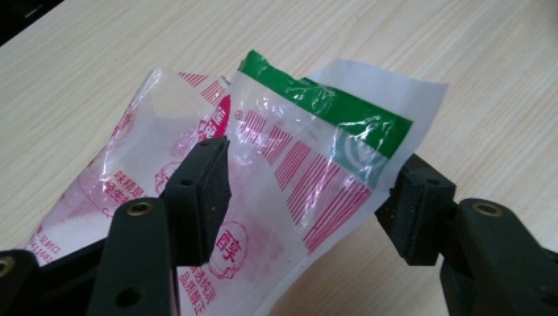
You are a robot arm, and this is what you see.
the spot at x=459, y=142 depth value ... 15.0 centimetres
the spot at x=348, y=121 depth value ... 9.1 centimetres
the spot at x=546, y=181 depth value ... 13.2 centimetres
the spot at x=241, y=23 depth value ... 23.9 centimetres
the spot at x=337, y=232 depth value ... 8.8 centimetres
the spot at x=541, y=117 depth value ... 14.4 centimetres
